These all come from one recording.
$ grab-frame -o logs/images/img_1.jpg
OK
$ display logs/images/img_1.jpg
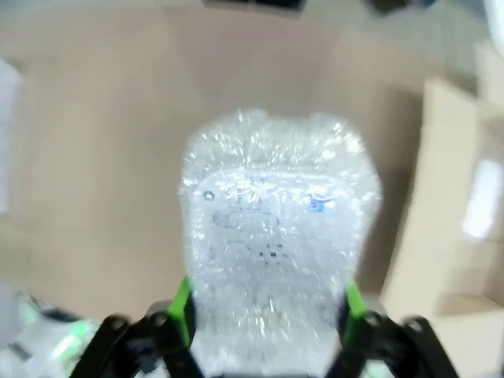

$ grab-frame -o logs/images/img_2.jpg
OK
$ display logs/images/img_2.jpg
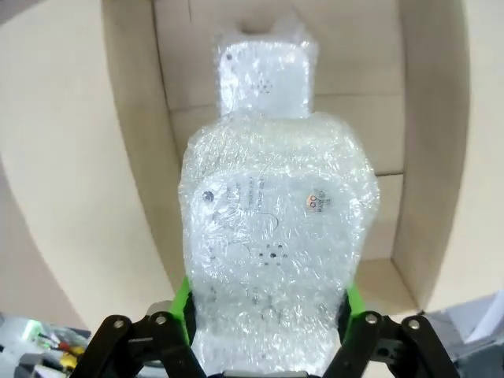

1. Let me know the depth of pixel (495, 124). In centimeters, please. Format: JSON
{"result_cm": 16.5}
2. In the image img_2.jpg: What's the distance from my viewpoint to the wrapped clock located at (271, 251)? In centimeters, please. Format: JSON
{"result_cm": 11.1}
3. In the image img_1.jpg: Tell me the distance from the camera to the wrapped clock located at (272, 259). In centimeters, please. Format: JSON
{"result_cm": 11.2}
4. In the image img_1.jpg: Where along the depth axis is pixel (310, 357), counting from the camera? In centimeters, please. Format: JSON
{"result_cm": 12.7}
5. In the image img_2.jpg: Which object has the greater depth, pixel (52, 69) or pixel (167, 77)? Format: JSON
{"result": "pixel (167, 77)"}
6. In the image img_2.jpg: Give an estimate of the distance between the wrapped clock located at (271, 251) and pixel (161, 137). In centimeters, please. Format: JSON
{"result_cm": 18.1}
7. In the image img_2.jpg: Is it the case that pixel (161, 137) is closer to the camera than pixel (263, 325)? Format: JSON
{"result": false}
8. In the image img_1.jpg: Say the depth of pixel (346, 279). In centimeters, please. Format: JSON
{"result_cm": 11.3}
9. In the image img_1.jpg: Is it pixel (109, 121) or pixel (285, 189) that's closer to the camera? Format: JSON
{"result": "pixel (285, 189)"}
